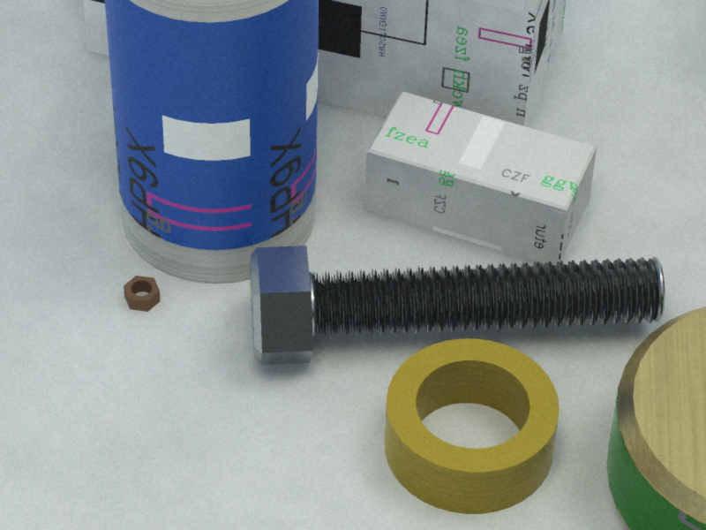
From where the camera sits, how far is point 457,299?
657 mm

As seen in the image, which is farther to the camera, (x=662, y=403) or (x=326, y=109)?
(x=326, y=109)

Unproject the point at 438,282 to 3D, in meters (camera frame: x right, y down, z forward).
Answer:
(0.025, 0.005, 0.659)

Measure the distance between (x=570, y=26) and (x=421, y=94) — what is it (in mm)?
74

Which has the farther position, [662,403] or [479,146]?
[479,146]

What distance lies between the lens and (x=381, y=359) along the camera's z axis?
66.8cm

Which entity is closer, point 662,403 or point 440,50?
point 662,403

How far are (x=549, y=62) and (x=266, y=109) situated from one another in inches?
5.69

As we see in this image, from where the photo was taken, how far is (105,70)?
75.2cm

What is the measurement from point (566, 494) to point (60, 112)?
0.22 metres

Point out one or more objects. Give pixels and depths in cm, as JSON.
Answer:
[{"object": "box", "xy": [479, 178], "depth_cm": 68.2}]

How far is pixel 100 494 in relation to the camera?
632 millimetres

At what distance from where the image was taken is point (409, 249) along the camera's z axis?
69.9 cm

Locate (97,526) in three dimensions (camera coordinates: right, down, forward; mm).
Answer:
(-71, 72, 624)

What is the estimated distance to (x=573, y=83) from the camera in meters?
0.75

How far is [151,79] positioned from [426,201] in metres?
0.11

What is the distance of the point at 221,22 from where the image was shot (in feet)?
2.01

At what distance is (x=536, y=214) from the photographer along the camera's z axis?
26.81 inches
